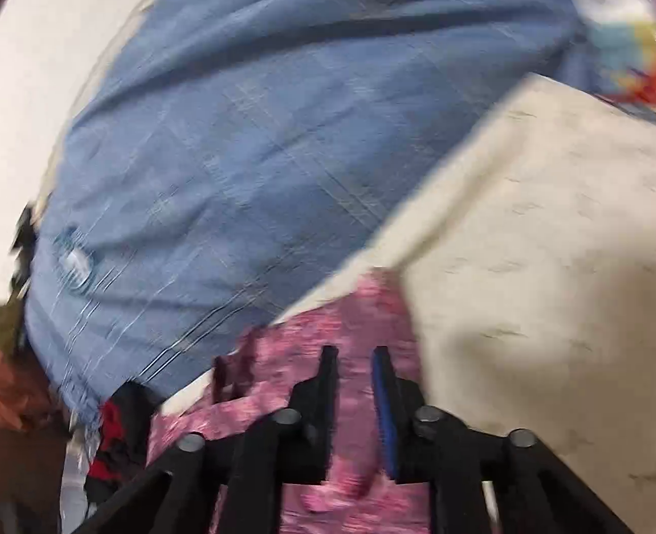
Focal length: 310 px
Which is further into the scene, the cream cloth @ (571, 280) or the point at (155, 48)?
That would be the point at (155, 48).
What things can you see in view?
I can see a pink and maroon patterned cloth, a cream cloth, a large blue fabric item, a red and black item, some multicoloured material and my black gripper fingers.
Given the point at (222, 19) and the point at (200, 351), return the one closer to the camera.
The point at (222, 19) sits closer.
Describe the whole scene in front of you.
My black gripper fingers reach in from the bottom, in front of a crumpled pink and maroon patterned cloth. Behind it are a cream sheet with faint markings and a large blue fabric item with thin pale lines. More items, including something red and black, are bunched up at the left, and a bit of multicoloured material shows in the top right corner.
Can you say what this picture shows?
It shows my two black gripper fingers over a crumpled pink and maroon patterned cloth, with a cream cloth and a big blue fabric item behind it.
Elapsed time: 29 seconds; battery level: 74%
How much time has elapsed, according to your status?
29 seconds have elapsed.
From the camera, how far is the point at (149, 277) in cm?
Roughly 36.0 cm from the viewpoint.
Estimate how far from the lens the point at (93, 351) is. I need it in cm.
About 44.6 cm.
